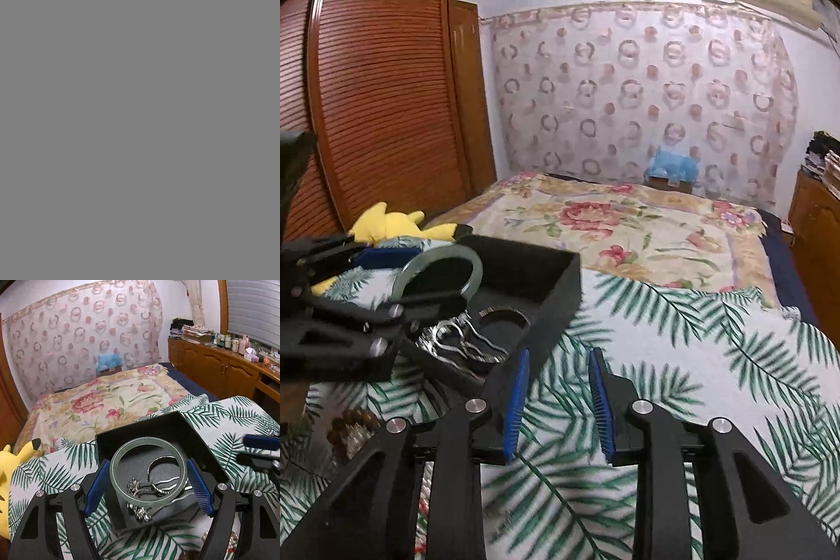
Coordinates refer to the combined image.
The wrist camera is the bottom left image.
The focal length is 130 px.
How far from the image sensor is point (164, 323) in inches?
64.84

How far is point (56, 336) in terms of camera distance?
1248mm

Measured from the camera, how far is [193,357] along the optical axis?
1.480 metres

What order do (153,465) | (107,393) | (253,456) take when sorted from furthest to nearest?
(107,393) > (153,465) > (253,456)

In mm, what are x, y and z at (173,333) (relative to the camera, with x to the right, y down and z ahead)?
(491, -1361, 1694)

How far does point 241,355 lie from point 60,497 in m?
1.619

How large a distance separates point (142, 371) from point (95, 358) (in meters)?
0.897

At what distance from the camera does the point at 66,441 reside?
1.836 feet

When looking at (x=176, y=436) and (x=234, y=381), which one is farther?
(x=234, y=381)

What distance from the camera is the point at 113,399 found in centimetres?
92.2

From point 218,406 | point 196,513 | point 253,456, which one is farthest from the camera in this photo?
point 218,406

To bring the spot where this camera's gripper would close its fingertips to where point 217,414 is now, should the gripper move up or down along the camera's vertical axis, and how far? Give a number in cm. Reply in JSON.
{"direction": "up", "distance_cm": 5.6}

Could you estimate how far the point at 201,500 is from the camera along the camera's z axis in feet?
0.236

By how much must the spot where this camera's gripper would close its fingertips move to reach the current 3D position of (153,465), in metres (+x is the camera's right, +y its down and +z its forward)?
(0.011, 0.027, 0.060)

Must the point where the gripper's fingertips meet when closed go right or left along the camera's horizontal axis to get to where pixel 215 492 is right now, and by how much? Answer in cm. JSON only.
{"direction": "right", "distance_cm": 3.9}

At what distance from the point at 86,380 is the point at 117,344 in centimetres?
69.3

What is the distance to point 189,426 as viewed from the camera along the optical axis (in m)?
0.171

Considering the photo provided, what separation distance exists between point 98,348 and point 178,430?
186.8cm

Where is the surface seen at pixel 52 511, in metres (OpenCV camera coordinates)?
(-0.059, 0.058, 0.057)

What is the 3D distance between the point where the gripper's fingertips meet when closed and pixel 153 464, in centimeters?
6.5

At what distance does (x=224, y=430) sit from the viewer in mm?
225

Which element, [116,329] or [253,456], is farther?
[116,329]

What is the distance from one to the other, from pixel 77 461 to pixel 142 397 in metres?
0.725

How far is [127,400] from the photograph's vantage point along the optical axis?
88.7cm

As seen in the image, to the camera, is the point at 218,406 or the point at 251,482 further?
the point at 218,406

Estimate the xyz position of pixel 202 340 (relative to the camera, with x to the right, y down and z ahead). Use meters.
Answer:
(0.731, -0.984, 1.266)

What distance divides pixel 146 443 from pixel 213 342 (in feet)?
5.746
